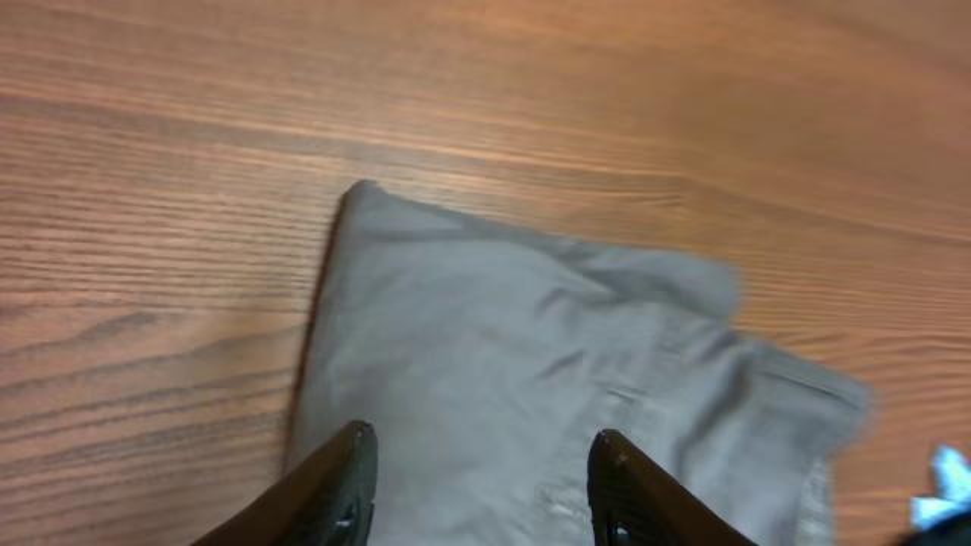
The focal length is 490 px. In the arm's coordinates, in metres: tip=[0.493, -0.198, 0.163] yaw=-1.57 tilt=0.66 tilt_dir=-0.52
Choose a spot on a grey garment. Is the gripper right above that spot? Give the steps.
Grey garment: pixel (510, 338)
Going straight down, the gripper lands at: (368, 372)
Error right in the image ~ 0.076 m
Error up in the image ~ 0.017 m
Image right, in the arm's axes = (cos(yaw), sin(yaw)) = (cos(-1.57), sin(-1.57)) = (0.001, -1.000)
Image up, in the arm's axes = (-sin(yaw), cos(yaw)) = (1.000, 0.001)
Move = error right * image right + error up * image up = 0.076 * (0.001, -1.000) + 0.017 * (1.000, 0.001) = (0.017, -0.076) m
New position = tip + move = (0.493, -0.198) + (0.017, -0.076) = (0.510, -0.274) m
Length of the move = sqrt(0.017**2 + (-0.076)**2) = 0.078 m
Lined up (within 0.02 m)? 0.078 >= 0.02, so no
